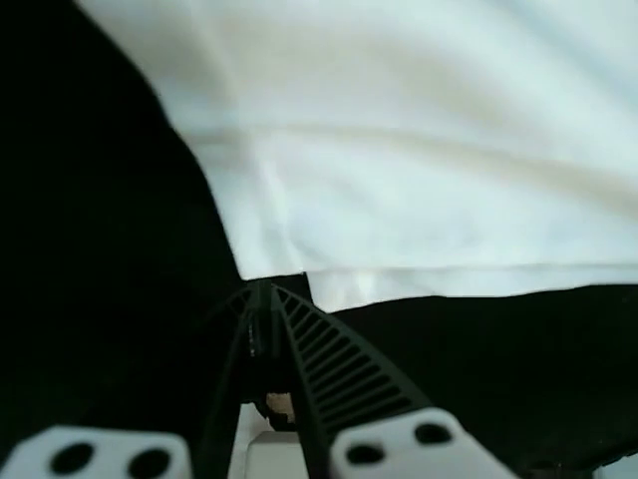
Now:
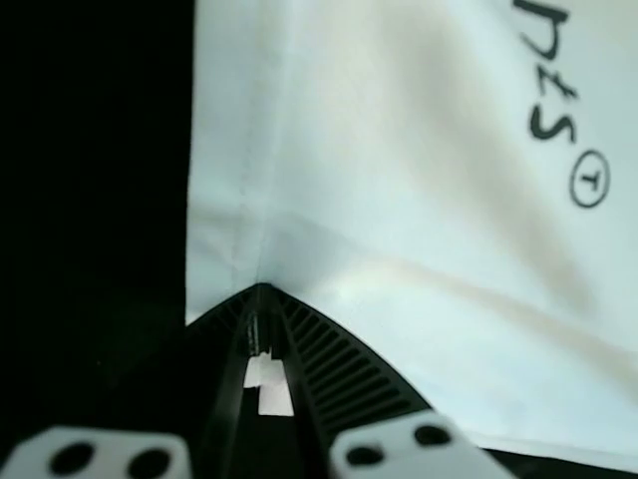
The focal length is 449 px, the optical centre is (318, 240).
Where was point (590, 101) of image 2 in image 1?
out of view
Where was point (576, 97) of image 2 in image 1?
out of view
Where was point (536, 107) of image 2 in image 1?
out of view
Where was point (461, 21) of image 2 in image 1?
out of view
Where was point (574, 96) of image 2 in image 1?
out of view
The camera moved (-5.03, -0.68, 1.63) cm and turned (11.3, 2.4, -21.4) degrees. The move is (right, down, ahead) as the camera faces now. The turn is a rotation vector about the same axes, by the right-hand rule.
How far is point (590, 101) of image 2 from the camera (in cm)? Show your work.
In image 1: out of view, so can't triangulate
Estimated depth ≈ 14.4 cm
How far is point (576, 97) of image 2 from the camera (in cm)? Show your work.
In image 1: out of view, so can't triangulate
Estimated depth ≈ 14.3 cm
